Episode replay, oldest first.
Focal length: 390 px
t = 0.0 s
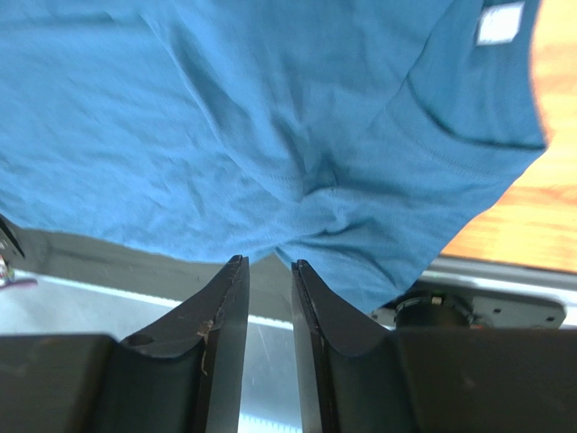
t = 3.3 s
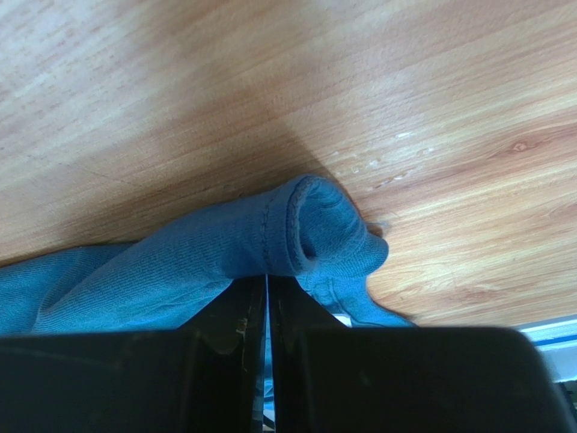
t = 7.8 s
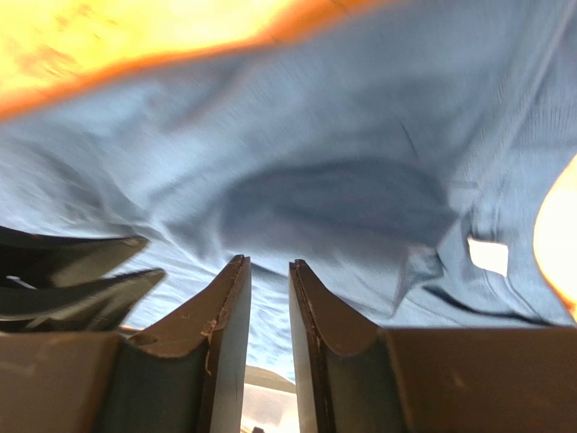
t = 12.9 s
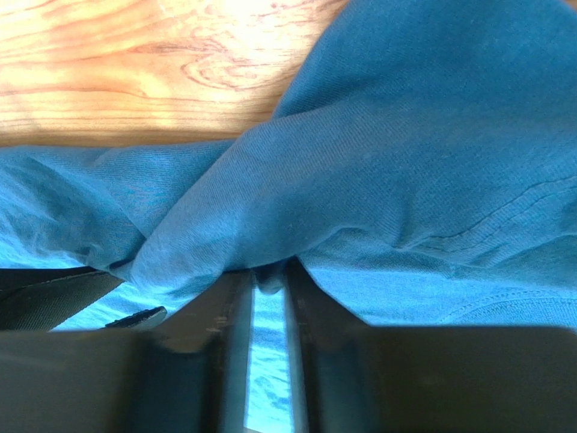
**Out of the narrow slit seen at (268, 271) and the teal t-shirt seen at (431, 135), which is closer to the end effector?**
narrow slit

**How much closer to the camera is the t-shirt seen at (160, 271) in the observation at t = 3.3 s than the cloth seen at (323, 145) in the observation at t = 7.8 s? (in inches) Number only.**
2.3

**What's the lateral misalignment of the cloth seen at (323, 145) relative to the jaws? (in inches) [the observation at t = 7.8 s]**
right 1.0

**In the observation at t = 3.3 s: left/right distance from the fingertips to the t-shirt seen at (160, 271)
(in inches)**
left 1.3

